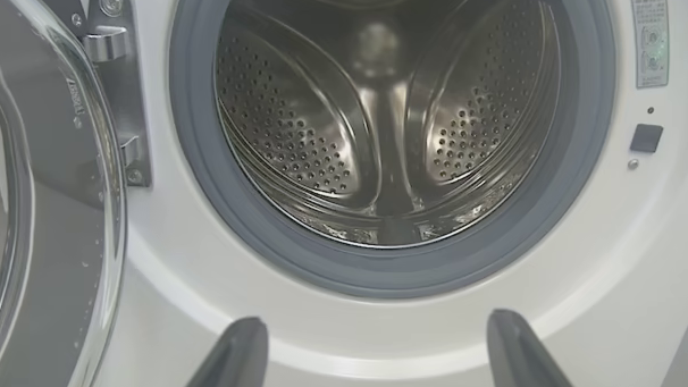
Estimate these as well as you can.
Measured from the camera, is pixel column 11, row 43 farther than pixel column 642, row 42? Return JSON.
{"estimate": false}

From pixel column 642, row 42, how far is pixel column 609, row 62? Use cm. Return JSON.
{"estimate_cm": 2.8}

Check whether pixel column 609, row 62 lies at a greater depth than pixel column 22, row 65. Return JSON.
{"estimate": true}

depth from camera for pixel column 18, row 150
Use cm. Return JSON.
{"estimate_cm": 30.1}

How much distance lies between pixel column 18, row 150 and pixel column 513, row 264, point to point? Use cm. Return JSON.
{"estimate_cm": 37.5}

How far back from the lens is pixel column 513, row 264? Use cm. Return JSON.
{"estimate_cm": 48.6}

